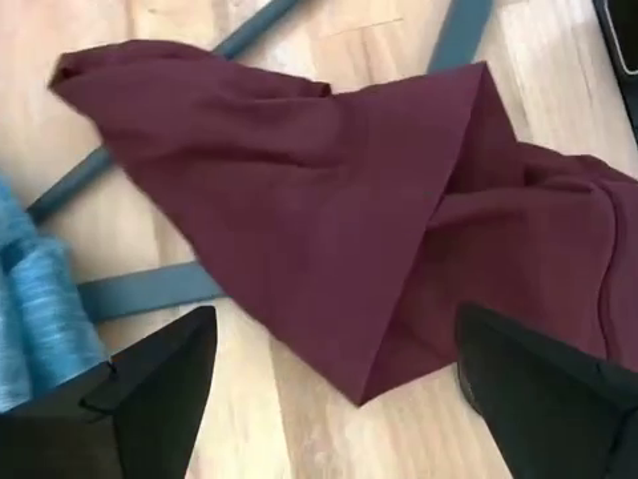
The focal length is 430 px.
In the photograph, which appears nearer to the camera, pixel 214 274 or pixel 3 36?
pixel 214 274

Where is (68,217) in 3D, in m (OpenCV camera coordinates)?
(-0.126, -0.011, 0.208)

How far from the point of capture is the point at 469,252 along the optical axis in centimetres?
17.4

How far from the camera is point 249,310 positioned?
0.595 ft

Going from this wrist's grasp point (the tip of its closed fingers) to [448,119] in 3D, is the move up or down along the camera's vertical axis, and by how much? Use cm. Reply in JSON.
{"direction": "up", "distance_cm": 6.8}

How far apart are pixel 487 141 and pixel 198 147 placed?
121mm

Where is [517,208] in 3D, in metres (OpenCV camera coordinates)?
(0.076, -0.012, 0.170)

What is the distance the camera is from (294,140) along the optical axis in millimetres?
181

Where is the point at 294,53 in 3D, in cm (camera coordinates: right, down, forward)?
(-1.3, -9.3, 21.5)

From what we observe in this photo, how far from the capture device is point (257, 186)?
18.1cm

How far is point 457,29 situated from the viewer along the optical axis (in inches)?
8.12

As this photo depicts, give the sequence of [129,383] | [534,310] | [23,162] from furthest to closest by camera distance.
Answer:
[23,162], [534,310], [129,383]

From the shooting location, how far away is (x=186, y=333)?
0.086 m

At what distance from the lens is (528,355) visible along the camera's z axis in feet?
0.260

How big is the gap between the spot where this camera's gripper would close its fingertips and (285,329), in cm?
7.2

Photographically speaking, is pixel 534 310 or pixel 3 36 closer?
pixel 534 310

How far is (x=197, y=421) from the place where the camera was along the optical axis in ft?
0.295

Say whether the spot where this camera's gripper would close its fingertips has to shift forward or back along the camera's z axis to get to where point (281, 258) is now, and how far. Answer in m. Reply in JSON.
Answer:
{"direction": "forward", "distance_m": 0.069}

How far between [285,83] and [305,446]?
16.4 centimetres

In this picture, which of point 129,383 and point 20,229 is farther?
point 20,229

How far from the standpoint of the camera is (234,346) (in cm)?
19.4

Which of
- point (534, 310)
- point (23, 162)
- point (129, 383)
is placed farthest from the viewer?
point (23, 162)

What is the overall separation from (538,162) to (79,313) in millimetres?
205

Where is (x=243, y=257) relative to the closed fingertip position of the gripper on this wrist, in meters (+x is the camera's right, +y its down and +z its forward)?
(-0.036, -0.013, 0.073)

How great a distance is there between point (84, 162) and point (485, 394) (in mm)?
205

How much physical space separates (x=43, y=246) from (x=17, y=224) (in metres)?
0.017

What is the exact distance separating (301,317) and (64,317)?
9.8 centimetres
